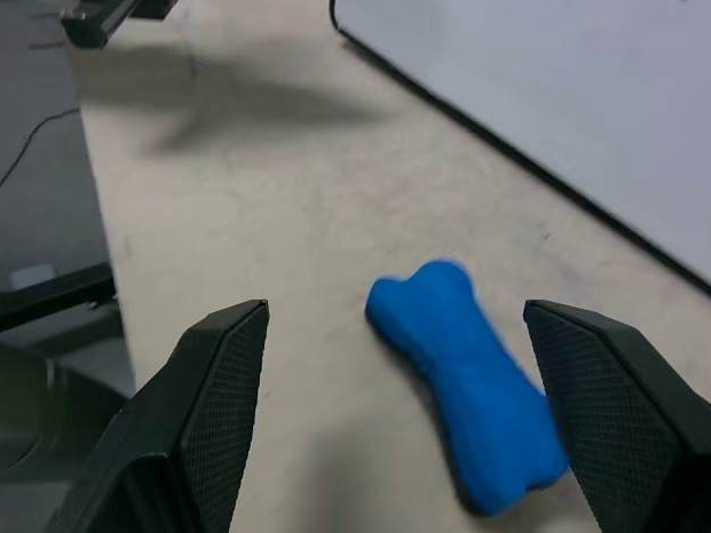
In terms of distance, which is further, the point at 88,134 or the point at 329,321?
the point at 88,134

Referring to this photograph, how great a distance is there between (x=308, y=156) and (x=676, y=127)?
5.89 inches

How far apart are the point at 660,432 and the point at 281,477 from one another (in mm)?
95

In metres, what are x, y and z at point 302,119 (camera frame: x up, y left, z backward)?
(0.076, 0.027, -0.232)

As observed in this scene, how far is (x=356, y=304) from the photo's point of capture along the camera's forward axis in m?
0.167

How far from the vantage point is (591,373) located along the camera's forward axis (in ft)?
0.258

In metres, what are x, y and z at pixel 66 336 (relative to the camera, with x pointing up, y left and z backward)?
(-0.139, 0.569, -0.876)

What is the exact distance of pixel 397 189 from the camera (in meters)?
0.210

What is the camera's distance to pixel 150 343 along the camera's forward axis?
5.68 inches

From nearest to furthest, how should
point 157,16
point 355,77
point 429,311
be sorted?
point 429,311, point 157,16, point 355,77

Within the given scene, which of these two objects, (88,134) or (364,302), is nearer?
(364,302)

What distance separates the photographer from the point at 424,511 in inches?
4.96

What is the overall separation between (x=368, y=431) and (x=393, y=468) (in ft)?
0.042

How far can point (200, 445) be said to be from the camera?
0.063 m

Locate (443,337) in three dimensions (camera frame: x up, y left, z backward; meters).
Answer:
(-0.023, -0.028, -0.146)

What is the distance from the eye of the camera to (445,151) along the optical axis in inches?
9.11

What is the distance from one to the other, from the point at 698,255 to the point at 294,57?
0.231 metres

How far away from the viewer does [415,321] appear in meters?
0.150

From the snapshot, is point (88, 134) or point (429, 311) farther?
point (88, 134)

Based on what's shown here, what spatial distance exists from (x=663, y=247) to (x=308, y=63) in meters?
0.210

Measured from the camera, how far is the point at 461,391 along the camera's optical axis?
0.444ft

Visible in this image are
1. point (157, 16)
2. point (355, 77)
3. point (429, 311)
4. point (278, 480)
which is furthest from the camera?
point (355, 77)

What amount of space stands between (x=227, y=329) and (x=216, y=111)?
0.178 metres
